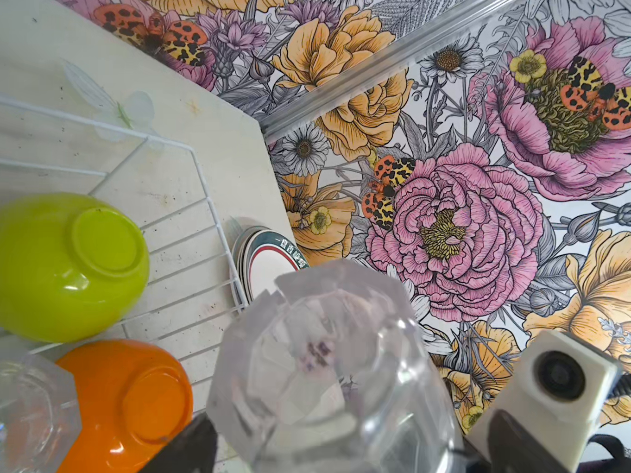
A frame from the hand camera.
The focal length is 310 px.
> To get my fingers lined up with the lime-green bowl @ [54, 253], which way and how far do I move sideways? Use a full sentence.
In the left-right direction, the lime-green bowl @ [54, 253] is displaced from the claw by 19.2 cm left.
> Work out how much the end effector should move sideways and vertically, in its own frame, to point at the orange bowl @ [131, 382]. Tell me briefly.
Move the gripper 15.5 cm left and 8.7 cm down.
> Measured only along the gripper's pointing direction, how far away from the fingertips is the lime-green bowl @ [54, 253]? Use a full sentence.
Projected onto the approach axis, the distance from the fingertips to the lime-green bowl @ [54, 253] comes to 12.3 cm.
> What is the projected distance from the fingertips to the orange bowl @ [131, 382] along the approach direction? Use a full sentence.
Measured along the approach axis, the fingertips are short of the orange bowl @ [131, 382] by 10.0 cm.
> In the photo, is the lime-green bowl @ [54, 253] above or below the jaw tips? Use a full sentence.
The lime-green bowl @ [54, 253] appears above the jaw tips in the photo.
